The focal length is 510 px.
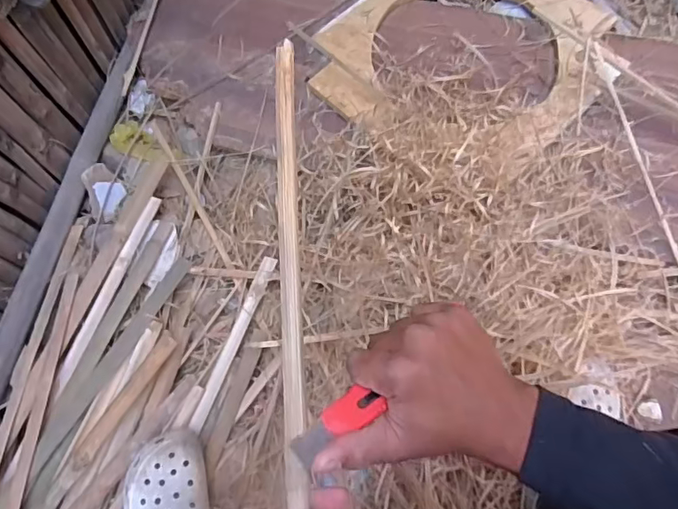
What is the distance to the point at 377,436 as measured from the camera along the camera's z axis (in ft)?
1.035

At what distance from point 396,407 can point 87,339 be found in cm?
59.5

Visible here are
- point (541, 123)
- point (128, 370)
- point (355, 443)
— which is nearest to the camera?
point (355, 443)

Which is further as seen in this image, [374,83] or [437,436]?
[374,83]

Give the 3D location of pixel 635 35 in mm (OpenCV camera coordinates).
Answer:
(538, -403, 941)

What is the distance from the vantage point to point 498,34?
3.031ft

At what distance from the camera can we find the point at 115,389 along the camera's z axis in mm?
724

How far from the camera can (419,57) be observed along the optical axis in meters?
0.850

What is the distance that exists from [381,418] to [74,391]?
57.6 cm

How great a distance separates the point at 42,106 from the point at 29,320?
0.342 m

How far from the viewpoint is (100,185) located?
83.6 cm

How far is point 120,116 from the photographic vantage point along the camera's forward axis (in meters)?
0.936

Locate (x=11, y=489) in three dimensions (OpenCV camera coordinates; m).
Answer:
(-0.426, 0.301, 0.659)

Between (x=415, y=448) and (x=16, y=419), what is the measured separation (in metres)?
0.621

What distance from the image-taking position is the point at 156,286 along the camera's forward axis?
789 millimetres

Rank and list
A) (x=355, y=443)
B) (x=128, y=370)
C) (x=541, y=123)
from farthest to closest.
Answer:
(x=541, y=123), (x=128, y=370), (x=355, y=443)

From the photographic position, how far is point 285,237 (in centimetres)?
35.0

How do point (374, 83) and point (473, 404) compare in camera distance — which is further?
point (374, 83)

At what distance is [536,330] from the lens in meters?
0.688

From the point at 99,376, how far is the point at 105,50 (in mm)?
605

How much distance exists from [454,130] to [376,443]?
2.068 feet

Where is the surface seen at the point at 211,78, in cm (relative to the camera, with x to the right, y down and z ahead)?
(-24.3, -33.4, 91.0)

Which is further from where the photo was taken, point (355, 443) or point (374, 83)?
point (374, 83)
